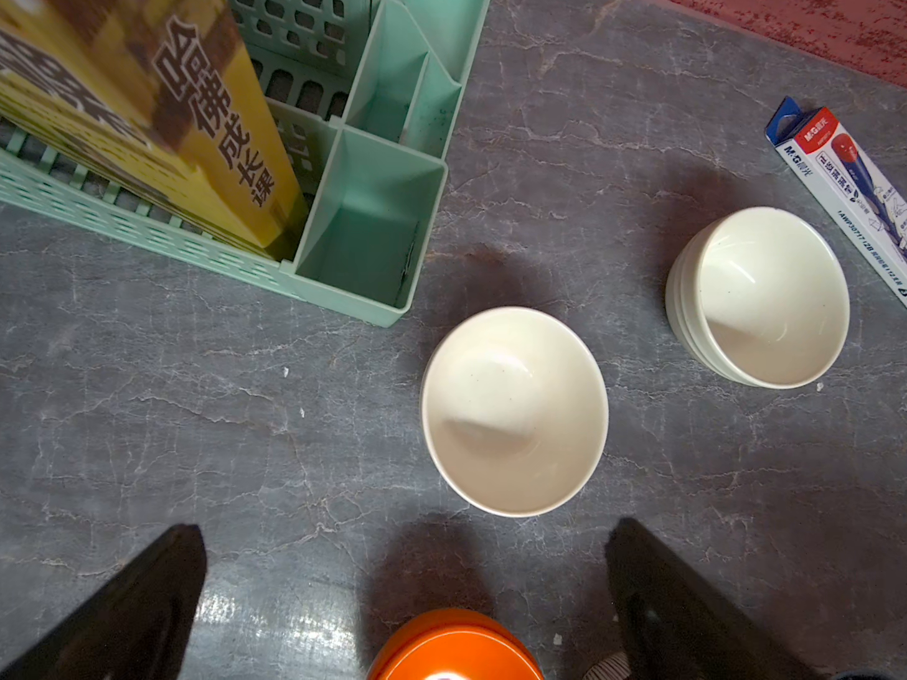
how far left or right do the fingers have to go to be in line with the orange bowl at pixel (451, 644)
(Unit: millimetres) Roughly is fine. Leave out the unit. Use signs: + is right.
+28
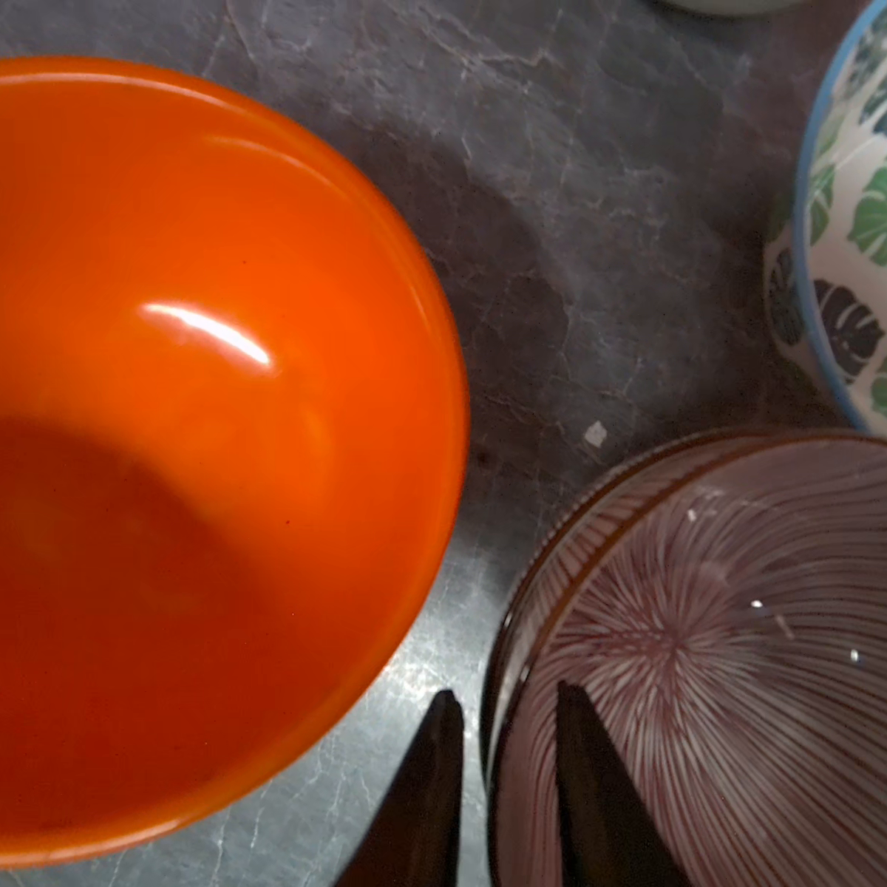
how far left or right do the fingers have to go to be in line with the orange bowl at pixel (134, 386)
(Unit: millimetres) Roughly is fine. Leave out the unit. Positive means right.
-84
